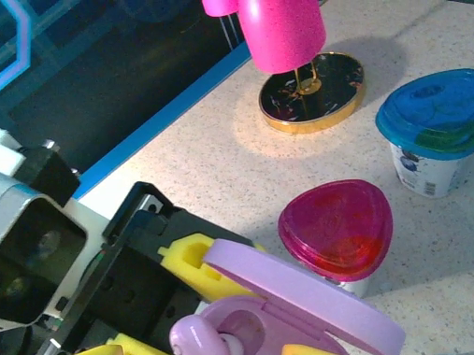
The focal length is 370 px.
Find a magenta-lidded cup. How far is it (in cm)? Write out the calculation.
Pixel: (336, 229)
Opposite edges: (293, 198), (386, 253)
Size in the image = √((386 − 293)² + (253 − 198)²) = 108 px
True size ≈ 9.0 cm
Depth = focal length × true size / size in the image = 370 × 9.0 / 108 = 30.8 cm
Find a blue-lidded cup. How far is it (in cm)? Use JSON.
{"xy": [434, 117], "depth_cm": 33.4}
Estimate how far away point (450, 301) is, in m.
0.344
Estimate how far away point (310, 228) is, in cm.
32.3
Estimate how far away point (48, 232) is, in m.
0.128
